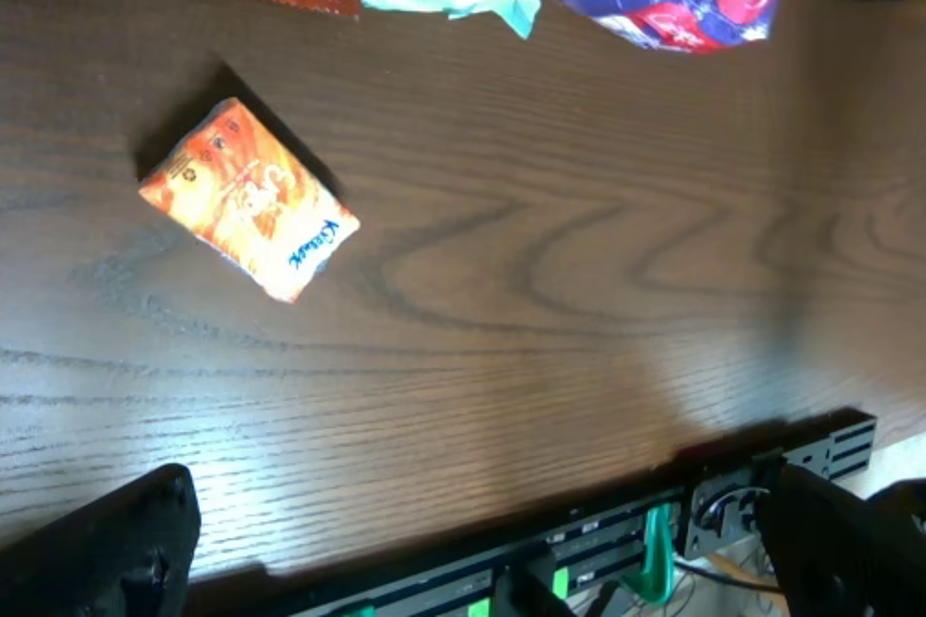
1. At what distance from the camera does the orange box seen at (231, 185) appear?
approximately 0.23 m
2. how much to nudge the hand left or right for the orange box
left by 0.10 m
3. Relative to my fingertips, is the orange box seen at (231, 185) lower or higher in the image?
higher
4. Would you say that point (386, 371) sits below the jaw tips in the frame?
no
